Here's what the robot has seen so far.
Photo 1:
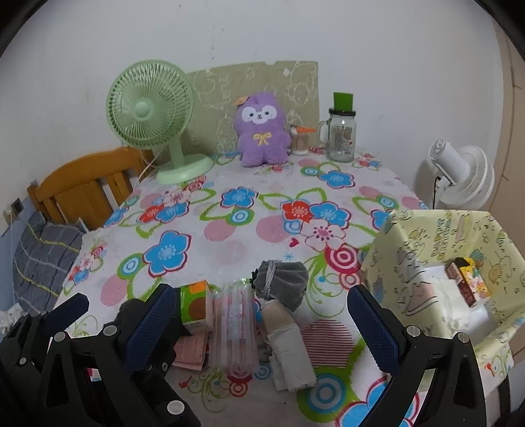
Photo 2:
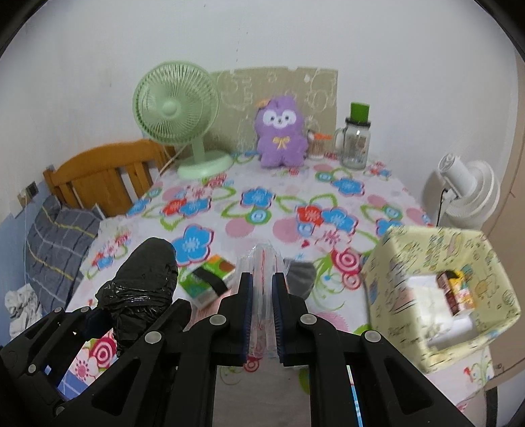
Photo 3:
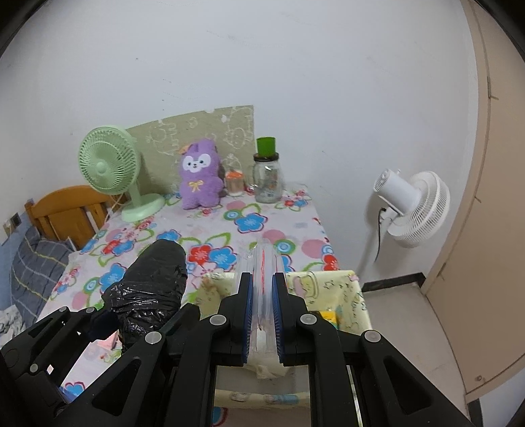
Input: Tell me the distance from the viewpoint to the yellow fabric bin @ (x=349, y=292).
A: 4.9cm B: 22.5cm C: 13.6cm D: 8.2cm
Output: B
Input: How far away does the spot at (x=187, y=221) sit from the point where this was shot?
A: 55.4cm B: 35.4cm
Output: A
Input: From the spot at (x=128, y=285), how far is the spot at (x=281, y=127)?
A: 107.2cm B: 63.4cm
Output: B
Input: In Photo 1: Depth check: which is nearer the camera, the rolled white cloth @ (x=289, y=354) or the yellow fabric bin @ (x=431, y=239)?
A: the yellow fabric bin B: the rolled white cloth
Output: B
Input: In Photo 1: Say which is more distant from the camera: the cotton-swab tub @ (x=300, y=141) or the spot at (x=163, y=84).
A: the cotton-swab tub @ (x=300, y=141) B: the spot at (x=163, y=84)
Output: A
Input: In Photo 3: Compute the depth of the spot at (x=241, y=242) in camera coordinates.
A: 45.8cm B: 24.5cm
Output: A
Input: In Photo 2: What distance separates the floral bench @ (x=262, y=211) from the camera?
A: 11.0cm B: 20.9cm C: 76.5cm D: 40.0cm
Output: D
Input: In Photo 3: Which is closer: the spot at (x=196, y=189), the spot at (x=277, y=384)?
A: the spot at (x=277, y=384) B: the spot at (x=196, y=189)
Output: A
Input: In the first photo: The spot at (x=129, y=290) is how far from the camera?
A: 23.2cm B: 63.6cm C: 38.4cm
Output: A
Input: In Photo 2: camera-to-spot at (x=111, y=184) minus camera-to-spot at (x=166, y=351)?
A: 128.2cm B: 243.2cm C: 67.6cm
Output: C
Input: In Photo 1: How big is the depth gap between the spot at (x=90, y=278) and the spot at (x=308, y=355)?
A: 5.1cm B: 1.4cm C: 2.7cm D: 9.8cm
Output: D
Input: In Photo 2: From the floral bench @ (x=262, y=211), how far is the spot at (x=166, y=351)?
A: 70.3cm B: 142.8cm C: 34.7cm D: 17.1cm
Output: C
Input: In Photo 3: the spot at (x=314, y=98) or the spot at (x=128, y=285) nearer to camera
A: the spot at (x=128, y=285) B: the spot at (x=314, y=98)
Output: A
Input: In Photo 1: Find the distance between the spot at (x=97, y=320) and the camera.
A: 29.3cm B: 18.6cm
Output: B
